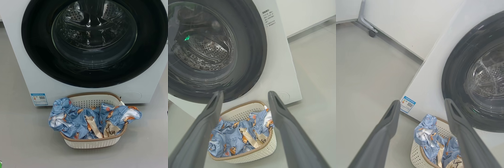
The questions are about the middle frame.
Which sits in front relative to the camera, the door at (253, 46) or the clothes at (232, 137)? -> The door
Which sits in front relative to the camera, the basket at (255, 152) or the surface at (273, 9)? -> The surface at (273, 9)
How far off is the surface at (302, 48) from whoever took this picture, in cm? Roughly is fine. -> ~97 centimetres
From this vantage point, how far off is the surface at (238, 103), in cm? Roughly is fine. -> ~56 centimetres
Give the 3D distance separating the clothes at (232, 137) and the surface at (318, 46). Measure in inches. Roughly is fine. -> ~34 inches
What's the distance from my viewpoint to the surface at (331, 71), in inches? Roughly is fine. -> ~27 inches
